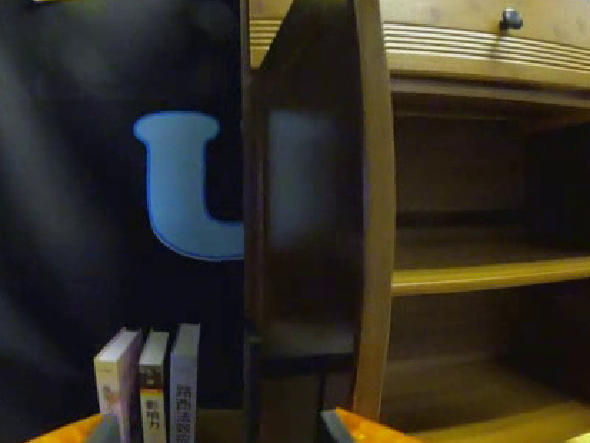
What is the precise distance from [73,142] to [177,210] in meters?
0.251

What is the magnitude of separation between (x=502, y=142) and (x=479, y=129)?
5.8 centimetres

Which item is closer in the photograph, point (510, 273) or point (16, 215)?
point (510, 273)

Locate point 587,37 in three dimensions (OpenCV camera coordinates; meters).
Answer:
(0.372, -0.242, 0.434)

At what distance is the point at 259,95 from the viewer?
398mm

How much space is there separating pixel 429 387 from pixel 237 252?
0.457 metres

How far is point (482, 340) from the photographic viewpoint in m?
0.846

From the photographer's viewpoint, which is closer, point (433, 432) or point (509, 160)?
point (433, 432)

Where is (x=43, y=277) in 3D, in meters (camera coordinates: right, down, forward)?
(-0.483, 0.131, 0.784)

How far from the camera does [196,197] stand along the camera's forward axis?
82.9 cm

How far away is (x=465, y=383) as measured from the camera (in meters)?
0.744

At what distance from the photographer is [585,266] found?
0.478 meters

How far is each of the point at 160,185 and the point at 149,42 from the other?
0.320 meters

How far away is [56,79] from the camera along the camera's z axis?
2.464 feet

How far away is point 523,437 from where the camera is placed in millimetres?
533

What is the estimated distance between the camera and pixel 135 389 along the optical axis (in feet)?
1.868

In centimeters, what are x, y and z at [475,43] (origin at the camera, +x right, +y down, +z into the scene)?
(19.8, -20.7, 42.4)

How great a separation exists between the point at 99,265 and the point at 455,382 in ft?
2.337

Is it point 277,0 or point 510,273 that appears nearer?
point 277,0

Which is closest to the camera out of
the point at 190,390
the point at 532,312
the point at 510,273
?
the point at 510,273

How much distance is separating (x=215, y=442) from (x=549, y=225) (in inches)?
29.37

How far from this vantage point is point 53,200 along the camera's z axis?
2.541 feet

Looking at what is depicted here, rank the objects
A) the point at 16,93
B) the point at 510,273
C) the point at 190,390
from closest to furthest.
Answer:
the point at 510,273 < the point at 190,390 < the point at 16,93
